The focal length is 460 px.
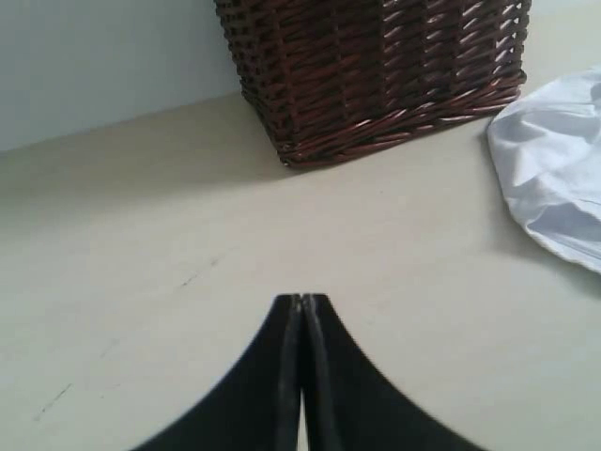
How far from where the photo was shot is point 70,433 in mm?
284

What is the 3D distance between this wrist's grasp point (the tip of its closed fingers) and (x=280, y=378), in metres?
0.04

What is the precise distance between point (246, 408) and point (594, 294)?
310 mm

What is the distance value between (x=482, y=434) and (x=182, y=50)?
1.764ft

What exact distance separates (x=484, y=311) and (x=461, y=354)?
38mm

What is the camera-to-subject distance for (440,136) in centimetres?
48.5

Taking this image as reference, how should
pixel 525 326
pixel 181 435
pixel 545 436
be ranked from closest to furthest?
pixel 181 435 < pixel 545 436 < pixel 525 326

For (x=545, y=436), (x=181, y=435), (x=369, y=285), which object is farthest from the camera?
(x=369, y=285)

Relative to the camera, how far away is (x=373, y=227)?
0.39 m

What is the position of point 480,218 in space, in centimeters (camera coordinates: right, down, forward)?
(14.7, 1.1, 37.7)

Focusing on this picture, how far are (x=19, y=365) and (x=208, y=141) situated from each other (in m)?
0.31

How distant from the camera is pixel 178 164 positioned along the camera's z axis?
52.4 cm

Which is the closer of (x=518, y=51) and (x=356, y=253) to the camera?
(x=356, y=253)

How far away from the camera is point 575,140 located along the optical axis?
0.40 m

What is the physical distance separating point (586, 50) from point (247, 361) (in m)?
0.67

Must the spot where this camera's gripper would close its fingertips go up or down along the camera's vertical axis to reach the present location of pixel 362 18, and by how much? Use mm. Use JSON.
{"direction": "up", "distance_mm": 188}

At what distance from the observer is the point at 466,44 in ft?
1.45

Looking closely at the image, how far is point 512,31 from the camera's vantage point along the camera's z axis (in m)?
0.46

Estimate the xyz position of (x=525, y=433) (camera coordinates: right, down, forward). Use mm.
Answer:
(118, 119, 243)

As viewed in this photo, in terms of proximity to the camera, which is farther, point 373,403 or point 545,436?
point 545,436

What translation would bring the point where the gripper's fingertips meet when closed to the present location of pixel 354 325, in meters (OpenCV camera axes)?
(0.036, 0.050, 0.193)

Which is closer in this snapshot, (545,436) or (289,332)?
(289,332)

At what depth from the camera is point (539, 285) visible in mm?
316

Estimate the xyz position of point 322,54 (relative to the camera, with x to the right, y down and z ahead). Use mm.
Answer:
(21, -129, 402)

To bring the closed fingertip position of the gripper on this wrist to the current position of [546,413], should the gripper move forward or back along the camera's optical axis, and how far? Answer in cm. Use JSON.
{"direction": "forward", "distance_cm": 13.0}

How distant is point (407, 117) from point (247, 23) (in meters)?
0.18

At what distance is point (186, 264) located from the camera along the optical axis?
388mm
